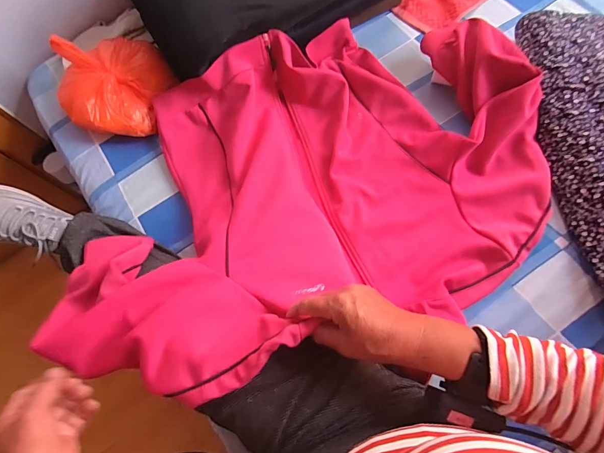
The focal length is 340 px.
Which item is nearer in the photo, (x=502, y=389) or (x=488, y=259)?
(x=502, y=389)

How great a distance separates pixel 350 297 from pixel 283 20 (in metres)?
0.53

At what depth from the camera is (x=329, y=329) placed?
36.6 cm

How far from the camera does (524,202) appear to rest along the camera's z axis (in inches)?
22.49

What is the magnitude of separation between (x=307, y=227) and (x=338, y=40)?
1.384 ft

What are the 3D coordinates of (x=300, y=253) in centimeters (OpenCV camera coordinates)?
(-0.2, 4.0, 50.9)

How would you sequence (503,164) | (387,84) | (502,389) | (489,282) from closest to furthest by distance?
(502,389) < (489,282) < (503,164) < (387,84)

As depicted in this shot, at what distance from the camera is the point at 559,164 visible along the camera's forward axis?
580 millimetres

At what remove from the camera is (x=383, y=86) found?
0.66 meters

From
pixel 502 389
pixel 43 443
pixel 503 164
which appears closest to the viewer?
pixel 502 389

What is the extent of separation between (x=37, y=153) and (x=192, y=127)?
21.14 inches

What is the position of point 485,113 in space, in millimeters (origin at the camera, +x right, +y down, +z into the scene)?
(322, -198, 596)

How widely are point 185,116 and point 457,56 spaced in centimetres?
51.1

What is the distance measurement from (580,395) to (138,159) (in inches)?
28.35

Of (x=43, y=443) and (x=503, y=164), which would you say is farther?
(x=503, y=164)

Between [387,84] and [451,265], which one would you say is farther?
[387,84]

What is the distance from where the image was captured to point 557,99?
59.8cm

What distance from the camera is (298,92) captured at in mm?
662

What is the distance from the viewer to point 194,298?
1.468 feet

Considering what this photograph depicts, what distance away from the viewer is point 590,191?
1.787ft

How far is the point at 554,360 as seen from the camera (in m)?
0.30

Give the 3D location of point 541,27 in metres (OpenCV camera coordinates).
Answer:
(0.440, -0.366, 0.623)

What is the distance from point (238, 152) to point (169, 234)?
193 mm
